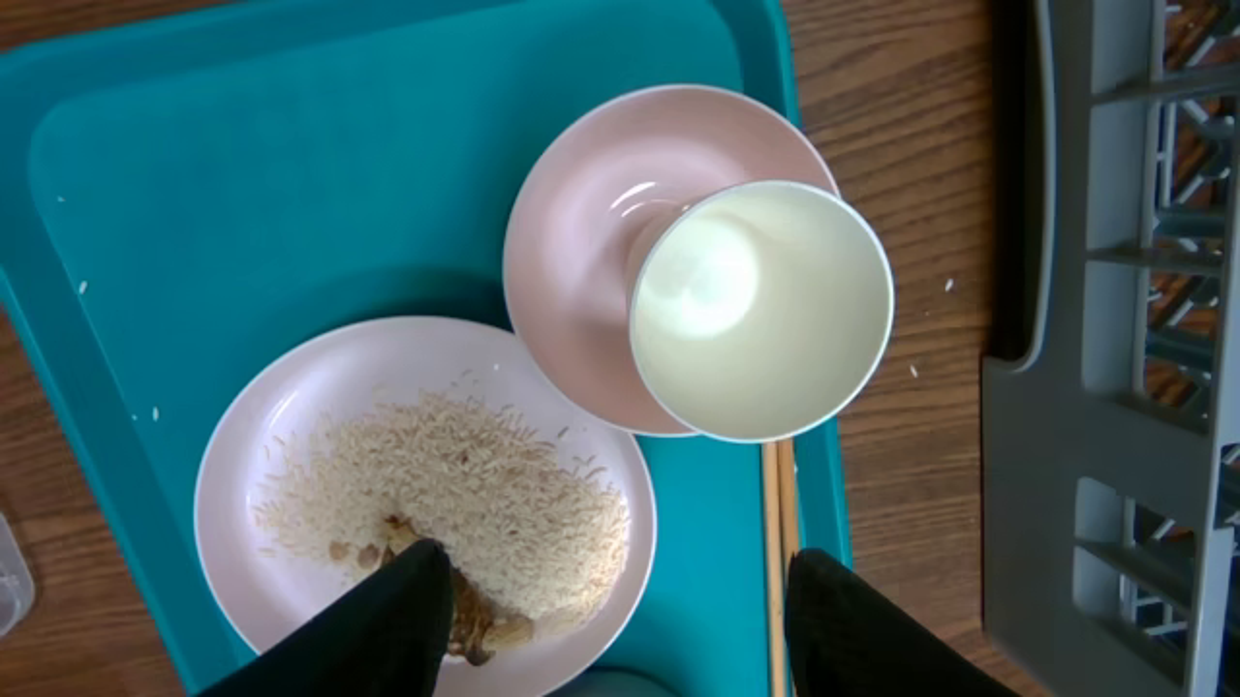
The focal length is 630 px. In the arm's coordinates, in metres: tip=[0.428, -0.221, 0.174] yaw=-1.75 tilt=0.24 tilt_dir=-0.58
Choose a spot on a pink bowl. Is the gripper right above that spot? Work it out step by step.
Pink bowl: at (679, 142)
Spot straight below the gripper: (582, 355)
Gap right in the image: about 0.034 m
Gap up in the image: about 0.075 m
Image right, in the arm's axes = (cos(yaw), sin(yaw)) = (cos(-1.75), sin(-1.75)) = (-0.178, -0.984)
Image up, in the arm's axes = (-sin(yaw), cos(yaw)) = (0.984, -0.178)
Move = gap right * image right + gap up * image up = 0.034 * (-0.178, -0.984) + 0.075 * (0.984, -0.178) = (0.068, -0.047) m
New position = tip + move = (0.428, -0.221) + (0.068, -0.047) = (0.496, -0.268) m
Length of the move = sqrt(0.068^2 + (-0.047)^2) = 0.083 m
Lined up (within 0.02 m)? 0.083 >= 0.02, so no
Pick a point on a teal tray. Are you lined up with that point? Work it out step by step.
Teal tray: at (268, 153)
Spot straight below the gripper: (582, 355)
Gap right in the image: about -0.118 m
Gap up in the image: about 0.071 m
Image right, in the arm's axes = (cos(yaw), sin(yaw)) = (cos(-1.75), sin(-1.75)) = (-0.178, -0.984)
Image up, in the arm's axes = (-sin(yaw), cos(yaw)) = (0.984, -0.178)
Move = gap right * image right + gap up * image up = -0.118 * (-0.178, -0.984) + 0.071 * (0.984, -0.178) = (0.091, 0.103) m
New position = tip + move = (0.428, -0.221) + (0.091, 0.103) = (0.519, -0.118) m
Length of the move = sqrt(0.091^2 + 0.103^2) = 0.137 m
Lined up (within 0.02 m)? 0.137 >= 0.02, so no
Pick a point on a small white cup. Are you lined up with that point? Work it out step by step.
Small white cup: at (760, 270)
Spot straight below the gripper: (582, 355)
Gap right in the image: about 0.070 m
Gap up in the image: about 0.029 m
Image right, in the arm's axes = (cos(yaw), sin(yaw)) = (cos(-1.75), sin(-1.75)) = (-0.178, -0.984)
Image up, in the arm's axes = (-sin(yaw), cos(yaw)) = (0.984, -0.178)
Move = gap right * image right + gap up * image up = 0.070 * (-0.178, -0.984) + 0.029 * (0.984, -0.178) = (0.016, -0.074) m
New position = tip + move = (0.428, -0.221) + (0.016, -0.074) = (0.444, -0.295) m
Length of the move = sqrt(0.016^2 + (-0.074)^2) = 0.076 m
Lined up (within 0.02 m)? 0.076 >= 0.02, so no
